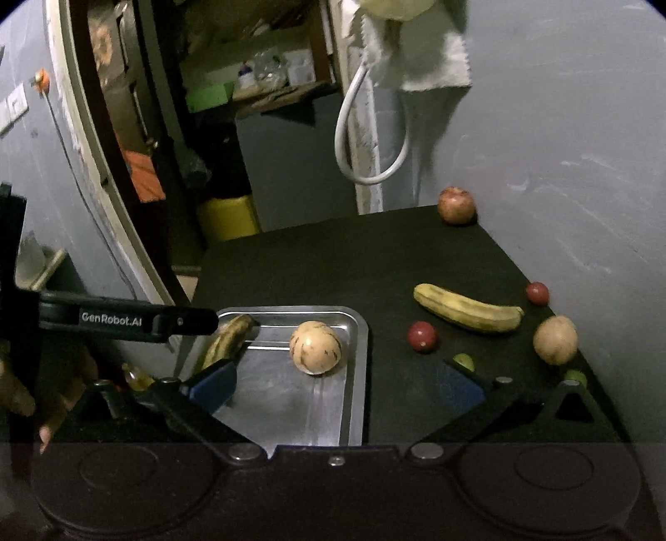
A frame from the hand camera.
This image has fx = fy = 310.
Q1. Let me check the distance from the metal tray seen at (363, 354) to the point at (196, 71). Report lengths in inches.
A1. 78.9in

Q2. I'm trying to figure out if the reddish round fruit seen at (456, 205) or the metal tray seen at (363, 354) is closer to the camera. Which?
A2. The metal tray

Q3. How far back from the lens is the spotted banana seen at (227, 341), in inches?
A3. 12.8in

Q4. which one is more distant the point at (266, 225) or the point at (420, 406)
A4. The point at (266, 225)

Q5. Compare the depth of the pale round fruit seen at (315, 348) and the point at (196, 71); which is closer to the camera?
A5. The pale round fruit seen at (315, 348)

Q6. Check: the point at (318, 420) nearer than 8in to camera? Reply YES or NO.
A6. NO

